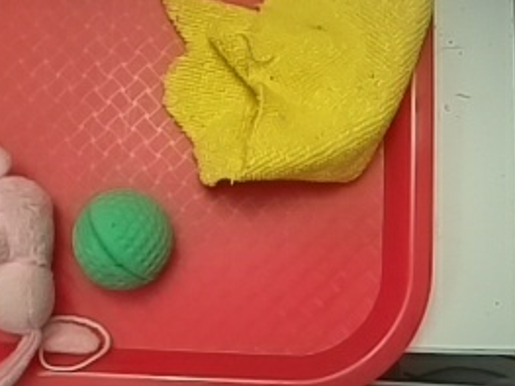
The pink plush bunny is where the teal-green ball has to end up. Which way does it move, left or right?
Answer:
left
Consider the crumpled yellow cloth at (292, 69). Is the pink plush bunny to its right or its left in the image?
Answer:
left
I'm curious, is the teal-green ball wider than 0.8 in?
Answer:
yes
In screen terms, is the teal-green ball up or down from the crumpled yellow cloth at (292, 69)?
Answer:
down
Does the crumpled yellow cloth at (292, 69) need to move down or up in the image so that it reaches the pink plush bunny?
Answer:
down
